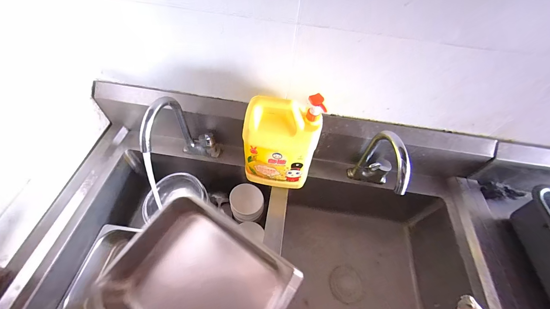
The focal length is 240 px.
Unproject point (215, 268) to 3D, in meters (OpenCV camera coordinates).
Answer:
(-0.134, 0.259, 0.543)

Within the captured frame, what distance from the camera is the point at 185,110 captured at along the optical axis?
762mm

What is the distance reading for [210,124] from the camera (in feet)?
2.572

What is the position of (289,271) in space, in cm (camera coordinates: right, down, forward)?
(2.4, 19.6, 40.1)

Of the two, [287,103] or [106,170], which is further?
[106,170]

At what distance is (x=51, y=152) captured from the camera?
0.638 m

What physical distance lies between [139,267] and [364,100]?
680 mm

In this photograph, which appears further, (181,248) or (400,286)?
(400,286)

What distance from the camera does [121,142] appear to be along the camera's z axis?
812 mm

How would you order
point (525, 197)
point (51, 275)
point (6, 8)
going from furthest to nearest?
1. point (525, 197)
2. point (51, 275)
3. point (6, 8)

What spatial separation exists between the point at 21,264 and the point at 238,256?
1.669 ft

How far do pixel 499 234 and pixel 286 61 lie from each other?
76.4 centimetres

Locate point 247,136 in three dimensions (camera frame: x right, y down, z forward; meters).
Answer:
(-0.068, -0.044, 0.583)

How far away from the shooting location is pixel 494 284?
0.596 meters

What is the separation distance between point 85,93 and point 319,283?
0.933m

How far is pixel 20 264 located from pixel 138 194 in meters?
0.350

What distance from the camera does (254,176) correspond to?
0.708 meters

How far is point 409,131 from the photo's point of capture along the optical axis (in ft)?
2.206

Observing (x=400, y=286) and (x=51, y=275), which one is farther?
(x=400, y=286)

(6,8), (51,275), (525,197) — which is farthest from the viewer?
(525,197)

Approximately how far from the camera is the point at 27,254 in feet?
1.858

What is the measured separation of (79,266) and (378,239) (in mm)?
946

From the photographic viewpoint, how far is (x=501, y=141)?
26.47 inches
